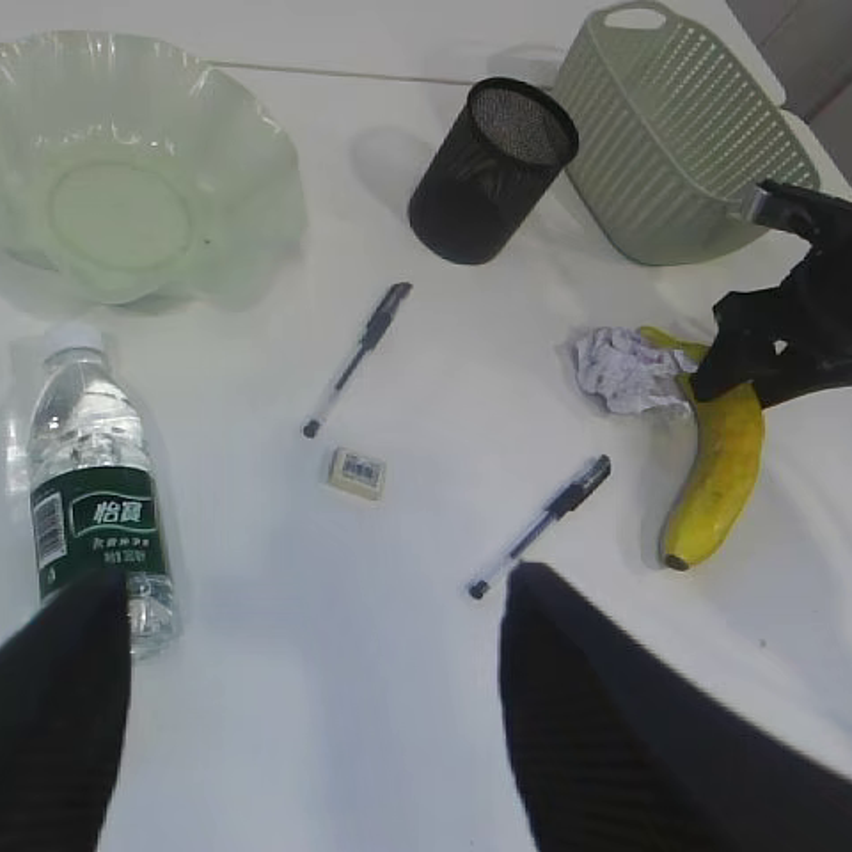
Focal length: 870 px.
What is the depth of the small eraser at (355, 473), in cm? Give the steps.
Actual size: about 3.4 cm
Opposite edges: (330, 465), (384, 483)
Size in the image = sqrt((384 - 330)^2 + (483 - 465)^2) = 57 px
Depth = focal length * actual size / size in the image = 870 * 3.4 / 57 = 51.9 cm
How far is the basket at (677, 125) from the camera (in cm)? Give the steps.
Actual size: about 17.7 cm
Opposite edges: (578, 189), (750, 75)
Size in the image = sqrt((750 - 578)^2 + (189 - 75)^2) = 206 px
Depth = focal length * actual size / size in the image = 870 * 17.7 / 206 = 74.8 cm
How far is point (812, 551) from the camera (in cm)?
60.8
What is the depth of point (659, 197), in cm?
65.1
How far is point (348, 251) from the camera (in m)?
0.618
